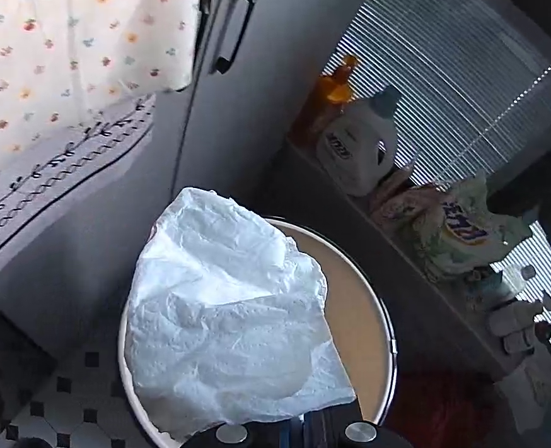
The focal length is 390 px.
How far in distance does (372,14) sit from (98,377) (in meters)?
1.02

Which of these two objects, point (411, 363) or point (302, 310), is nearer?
point (302, 310)

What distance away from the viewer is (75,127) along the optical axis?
28.4cm

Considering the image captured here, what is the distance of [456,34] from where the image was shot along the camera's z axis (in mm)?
604

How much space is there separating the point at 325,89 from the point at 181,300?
0.74 metres

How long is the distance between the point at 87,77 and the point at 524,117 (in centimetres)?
70.1

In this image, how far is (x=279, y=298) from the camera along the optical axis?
0.11 meters

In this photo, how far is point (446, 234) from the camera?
71.8 cm

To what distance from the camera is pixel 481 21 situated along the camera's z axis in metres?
0.55

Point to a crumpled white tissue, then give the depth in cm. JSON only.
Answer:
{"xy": [228, 320], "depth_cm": 9.6}

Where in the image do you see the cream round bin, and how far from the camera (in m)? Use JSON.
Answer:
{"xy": [364, 298], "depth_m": 0.354}

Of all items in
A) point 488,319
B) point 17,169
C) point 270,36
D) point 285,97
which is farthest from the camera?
point 488,319

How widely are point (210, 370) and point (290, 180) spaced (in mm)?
848

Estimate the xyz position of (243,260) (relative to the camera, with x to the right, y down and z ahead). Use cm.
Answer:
(-0.9, 1.1, 11.5)

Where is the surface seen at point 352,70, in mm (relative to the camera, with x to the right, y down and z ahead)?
(147, -304, 712)

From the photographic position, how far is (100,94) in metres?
0.27

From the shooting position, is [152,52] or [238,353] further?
[152,52]

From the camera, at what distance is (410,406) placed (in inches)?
36.69

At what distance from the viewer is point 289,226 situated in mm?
356
